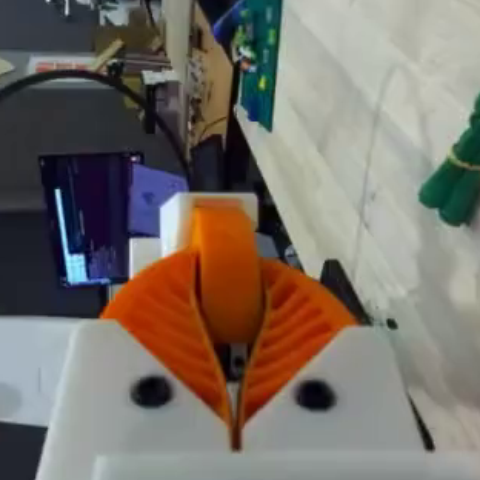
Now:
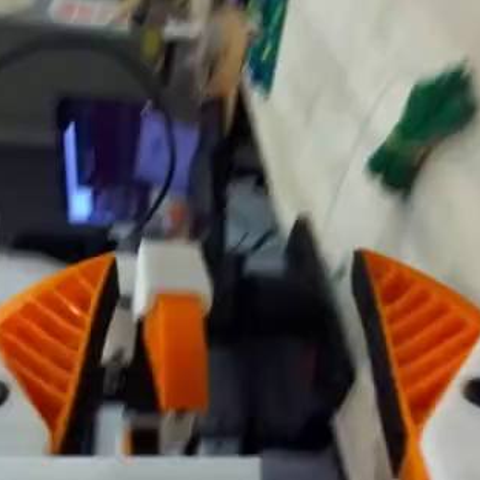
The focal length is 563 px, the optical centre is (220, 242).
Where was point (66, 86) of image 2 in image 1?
[49, 149]
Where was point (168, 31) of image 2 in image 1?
[148, 77]
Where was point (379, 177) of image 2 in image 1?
[435, 203]
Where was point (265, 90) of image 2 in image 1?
[265, 124]
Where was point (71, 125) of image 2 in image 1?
[59, 184]
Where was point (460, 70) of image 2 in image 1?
out of view
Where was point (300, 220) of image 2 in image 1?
[329, 267]
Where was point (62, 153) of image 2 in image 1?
[54, 212]
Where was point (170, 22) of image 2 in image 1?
[147, 71]
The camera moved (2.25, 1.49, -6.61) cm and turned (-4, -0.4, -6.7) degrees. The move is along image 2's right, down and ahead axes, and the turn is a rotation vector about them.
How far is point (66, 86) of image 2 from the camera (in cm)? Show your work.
In image 1: (49, 149)
Lens distortion: small
With the camera's turn undone = (49, 149) rotated by (4, 0.4, 6.7) degrees = (65, 89)
Shift in y = 89 − 86 = 3 px, too small to triangulate
Depth ≈ 353.9 cm
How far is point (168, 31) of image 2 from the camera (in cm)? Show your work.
In image 1: (148, 77)
Lens distortion: small
With the camera's turn undone = (148, 77) rotated by (4, 0.4, 6.7) degrees = (173, 26)
Shift in x = 173 − 168 = 5 px, too small to triangulate
Depth ≈ 267.8 cm
